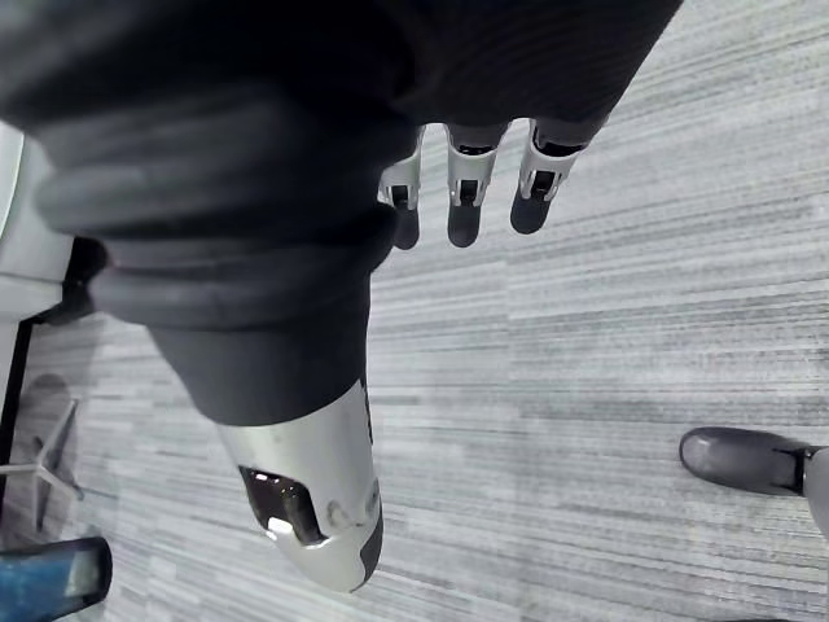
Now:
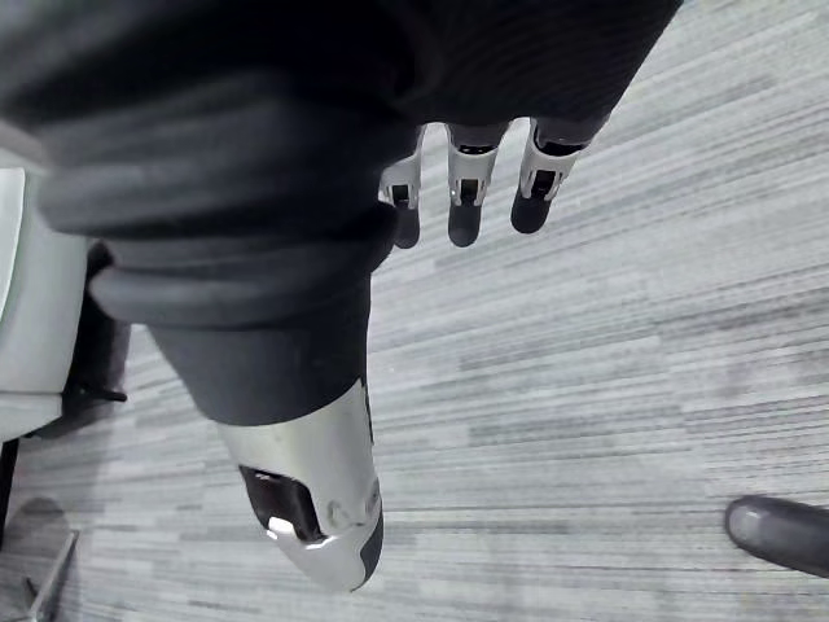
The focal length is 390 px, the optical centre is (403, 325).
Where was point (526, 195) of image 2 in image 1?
on the gripper
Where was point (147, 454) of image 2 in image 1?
[131, 341]
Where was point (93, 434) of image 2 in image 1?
[91, 322]
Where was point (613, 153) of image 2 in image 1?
hidden
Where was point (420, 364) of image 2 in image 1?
hidden
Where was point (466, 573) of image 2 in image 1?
hidden
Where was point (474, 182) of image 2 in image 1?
on the gripper
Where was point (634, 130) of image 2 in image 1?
hidden
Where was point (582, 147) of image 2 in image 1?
on the gripper
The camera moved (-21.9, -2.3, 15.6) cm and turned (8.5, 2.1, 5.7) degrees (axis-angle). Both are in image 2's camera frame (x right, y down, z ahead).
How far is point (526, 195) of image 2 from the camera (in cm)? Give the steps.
In image 1: it moves with the camera, so can't triangulate
Estimated depth ≈ 16.2 cm
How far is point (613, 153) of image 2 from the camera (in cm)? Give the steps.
In image 1: hidden, so can't triangulate
Estimated depth ≈ 60.2 cm
